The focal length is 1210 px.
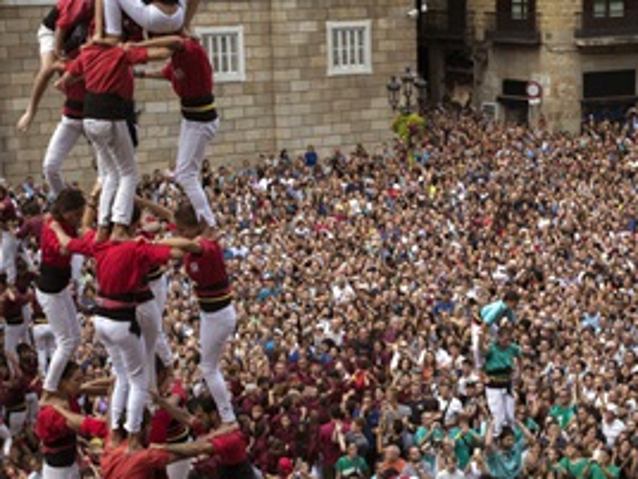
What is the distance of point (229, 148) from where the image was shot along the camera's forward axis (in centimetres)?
3640

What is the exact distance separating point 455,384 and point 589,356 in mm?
2195

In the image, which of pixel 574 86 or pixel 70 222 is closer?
pixel 70 222

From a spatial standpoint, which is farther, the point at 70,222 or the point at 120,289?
the point at 70,222

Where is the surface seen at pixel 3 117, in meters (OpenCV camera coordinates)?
(-8.45, -3.24, 33.57)

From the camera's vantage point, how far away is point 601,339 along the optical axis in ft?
64.7

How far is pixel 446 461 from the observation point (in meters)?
15.9

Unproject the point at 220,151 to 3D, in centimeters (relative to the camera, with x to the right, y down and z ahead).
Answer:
(-290, -259, 3633)

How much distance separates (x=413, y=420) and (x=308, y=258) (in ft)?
25.2

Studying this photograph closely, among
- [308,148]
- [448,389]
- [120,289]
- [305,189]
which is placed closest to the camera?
[120,289]

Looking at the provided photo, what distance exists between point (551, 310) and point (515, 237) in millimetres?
5635

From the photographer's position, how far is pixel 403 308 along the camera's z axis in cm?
2162

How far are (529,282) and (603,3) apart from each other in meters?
20.7

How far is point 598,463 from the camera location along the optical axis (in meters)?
15.2

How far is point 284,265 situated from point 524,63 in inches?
783

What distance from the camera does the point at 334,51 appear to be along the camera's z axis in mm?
37411

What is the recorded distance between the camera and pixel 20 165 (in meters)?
33.9

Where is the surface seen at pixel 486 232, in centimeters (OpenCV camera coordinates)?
(369, -16, 2647)

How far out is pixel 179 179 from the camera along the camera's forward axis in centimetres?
1075

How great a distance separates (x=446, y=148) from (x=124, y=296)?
2571 cm

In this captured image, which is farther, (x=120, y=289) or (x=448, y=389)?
(x=448, y=389)

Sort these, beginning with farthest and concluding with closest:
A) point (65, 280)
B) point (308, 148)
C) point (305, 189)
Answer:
point (308, 148) → point (305, 189) → point (65, 280)

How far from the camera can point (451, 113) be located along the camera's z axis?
137ft
